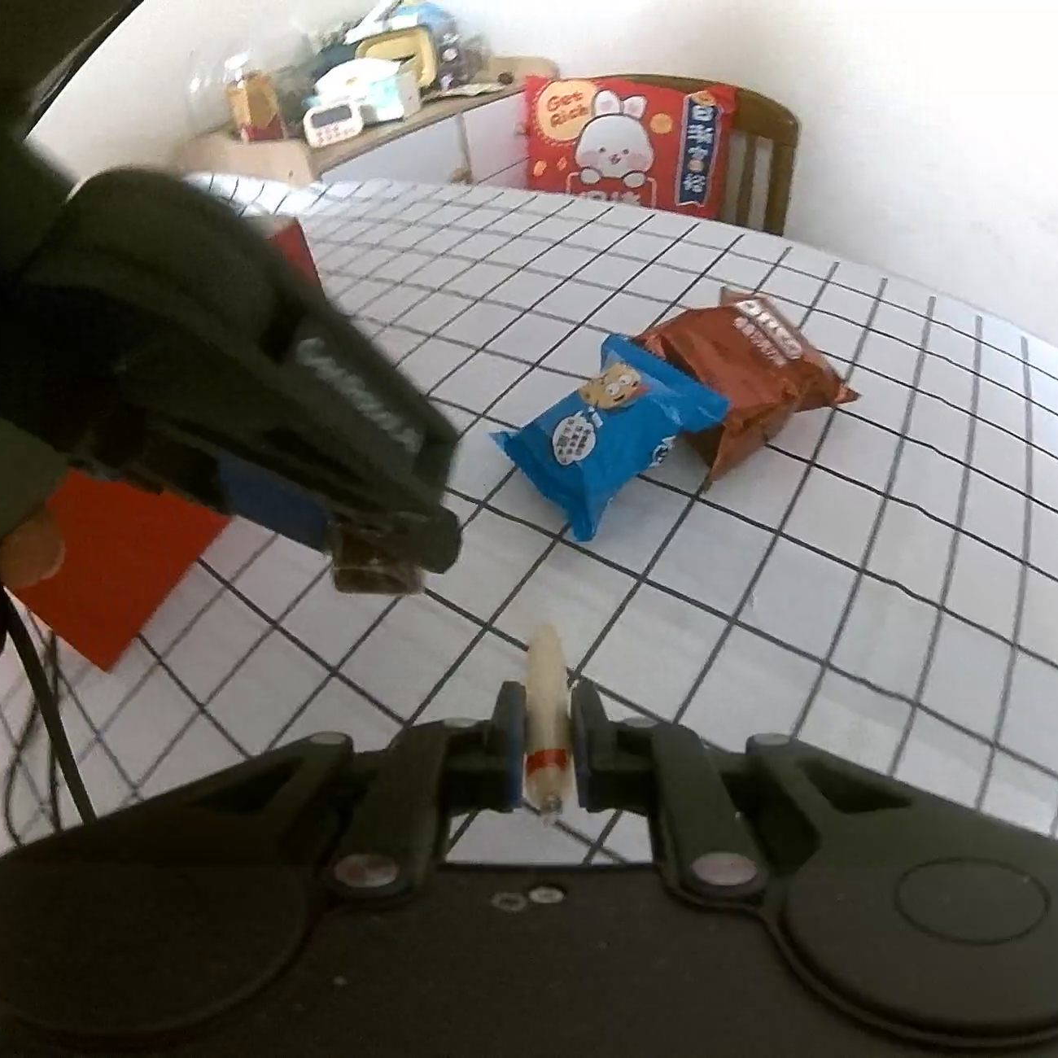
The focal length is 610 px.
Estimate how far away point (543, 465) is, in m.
0.24
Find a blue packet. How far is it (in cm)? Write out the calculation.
Location: (622, 420)
Edges: (538, 489), (677, 370)
Apparent size = sqrt((677 - 538)^2 + (489 - 370)^2) = 183 px
True size: about 7.3 cm
Depth = focal length * true size / apparent size = 610 * 7.3 / 183 = 24.3 cm
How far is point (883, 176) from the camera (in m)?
0.73
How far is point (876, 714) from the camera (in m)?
0.18
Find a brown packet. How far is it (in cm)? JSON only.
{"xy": [744, 351], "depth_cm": 23.8}
